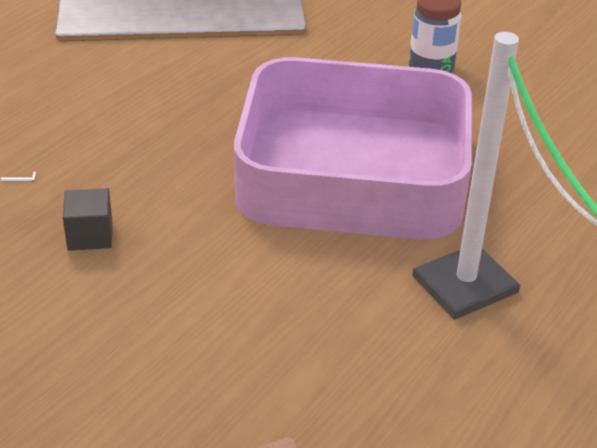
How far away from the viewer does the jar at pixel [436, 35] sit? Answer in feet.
4.6
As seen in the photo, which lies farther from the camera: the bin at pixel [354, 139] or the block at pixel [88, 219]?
bin
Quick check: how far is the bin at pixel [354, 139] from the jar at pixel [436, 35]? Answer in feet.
0.6
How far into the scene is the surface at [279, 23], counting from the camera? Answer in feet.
5.0
